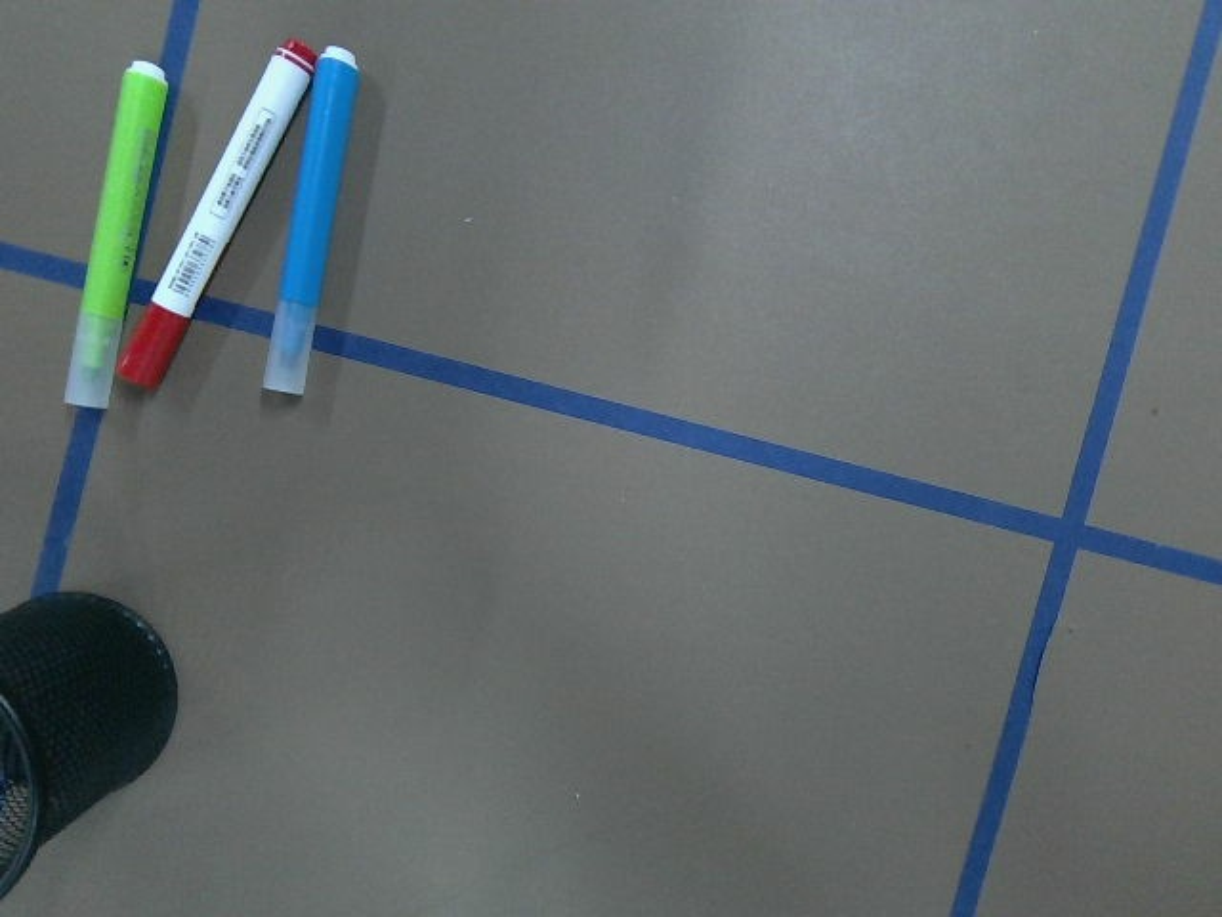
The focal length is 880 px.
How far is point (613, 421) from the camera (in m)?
0.353
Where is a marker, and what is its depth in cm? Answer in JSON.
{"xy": [256, 138], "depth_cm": 33.3}
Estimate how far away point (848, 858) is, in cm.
36.0
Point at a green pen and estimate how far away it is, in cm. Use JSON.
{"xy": [142, 90], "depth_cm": 33.2}
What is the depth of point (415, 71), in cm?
34.6
